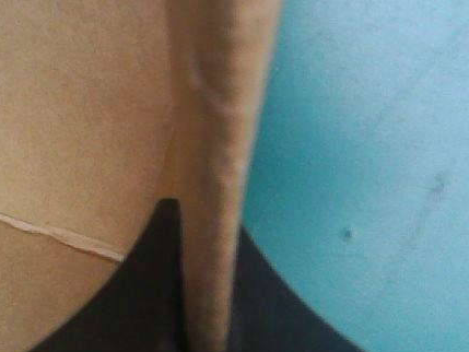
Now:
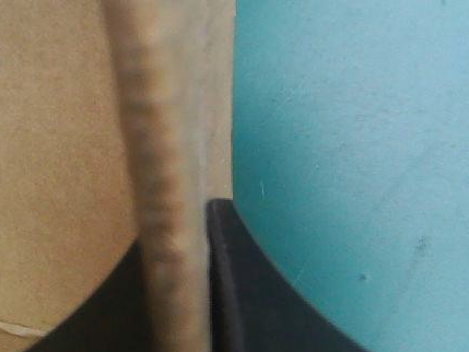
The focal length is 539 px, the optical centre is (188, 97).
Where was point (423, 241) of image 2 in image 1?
[442, 178]
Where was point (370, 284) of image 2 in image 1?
[357, 244]
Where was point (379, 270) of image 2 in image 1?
[373, 224]
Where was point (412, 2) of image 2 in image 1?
out of view
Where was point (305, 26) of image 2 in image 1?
out of view
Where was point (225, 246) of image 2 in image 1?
on the gripper
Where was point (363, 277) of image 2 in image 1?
[347, 234]
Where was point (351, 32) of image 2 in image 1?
out of view
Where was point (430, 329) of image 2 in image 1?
[444, 303]
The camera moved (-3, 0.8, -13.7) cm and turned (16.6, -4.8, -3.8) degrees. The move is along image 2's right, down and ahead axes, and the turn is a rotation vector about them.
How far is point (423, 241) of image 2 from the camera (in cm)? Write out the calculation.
Same point in image 1: (442, 178)
Lens distortion: small
With the camera's turn undone = (442, 178) rotated by (-16.6, 4.8, 3.8) degrees = (517, 380)
Parallax in y = 380 - 241 = 139 px
Pixels from centre = 380 - 97 = 283 px
Depth = (focal length × move down - pixels from centre × move ahead) / parallax = (539 × 0.8 - 283 × (-13.7)) / 139 = (431.2 - (-3877.1)) / 139 = 4308.3 / 139 = 31.0 cm
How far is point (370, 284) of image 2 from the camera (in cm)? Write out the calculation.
Same point in image 1: (357, 244)
Lens distortion: small
With the camera's turn undone = (357, 244) rotated by (-16.6, 4.8, 3.8) degrees = (419, 456)
Parallax in y = 456 - 284 = 172 px
Pixels from centre = 456 - 97 = 359 px
Depth = (focal length × move down - pixels from centre × move ahead) / parallax = (539 × 0.8 - 359 × (-13.7)) / 172 = (431.2 - (-4918.3)) / 172 = 5349.5 / 172 = 31.1 cm
